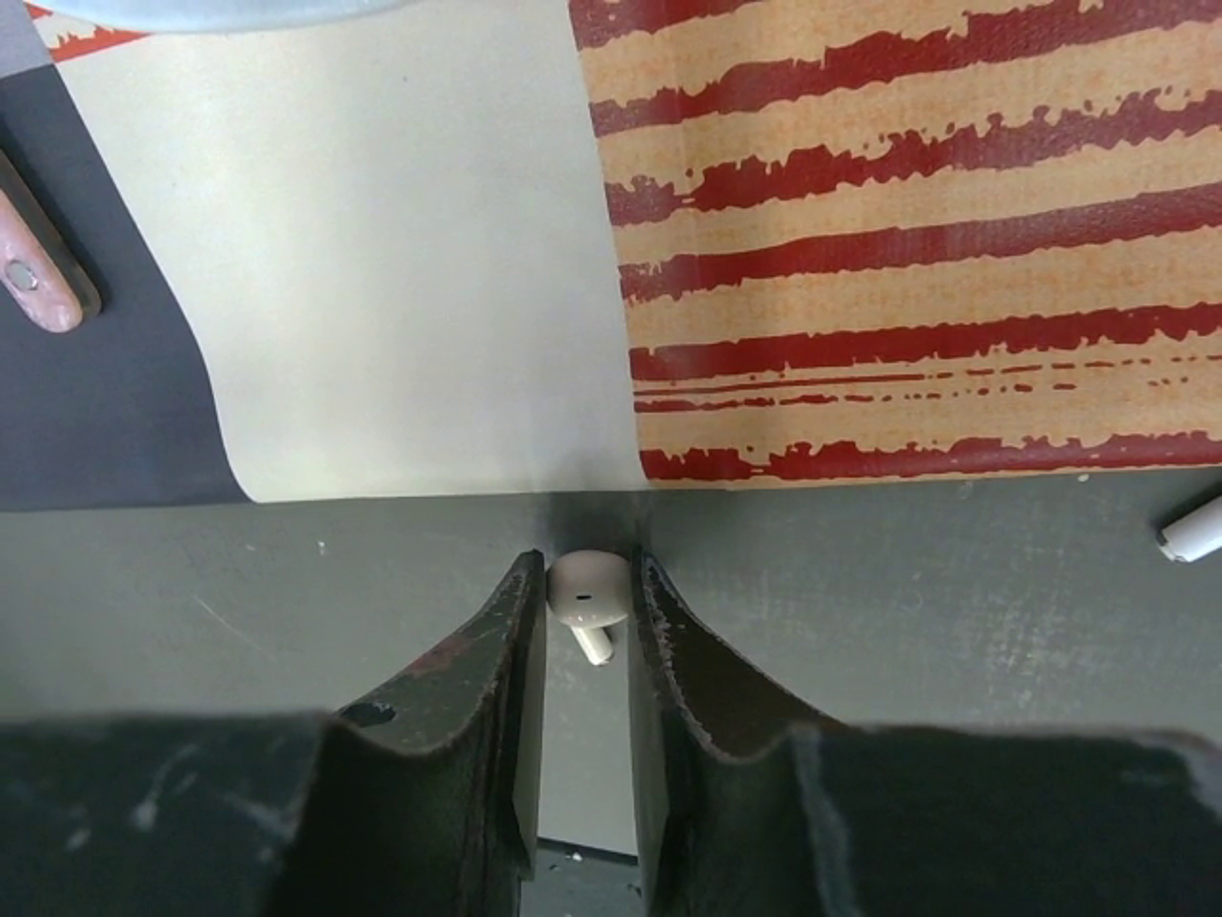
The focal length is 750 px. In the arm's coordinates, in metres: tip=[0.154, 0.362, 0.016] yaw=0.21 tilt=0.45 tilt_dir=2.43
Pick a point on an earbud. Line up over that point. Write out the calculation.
Earbud: at (587, 581)
Going straight down, the gripper lands at: (591, 566)
Offset right in the image ≈ 0.001 m
Offset up in the image ≈ 0.001 m
Image right, in the arm's axes = (cos(yaw), sin(yaw)) = (cos(0.21), sin(0.21)) = (0.978, 0.208)
Image up, in the arm's axes = (-sin(yaw), cos(yaw)) = (-0.208, 0.978)
Move = offset right × image right + offset up × image up = 0.001 × (0.978, 0.208) + 0.001 × (-0.208, 0.978) = (0.001, 0.001) m
Target = tip + move = (0.154, 0.362) + (0.001, 0.001) = (0.155, 0.363) m
Length of the move = √(0.001² + 0.001²) = 0.001 m
Lined up to begin with (within 0.02 m)? 0.001 < 0.02, so yes
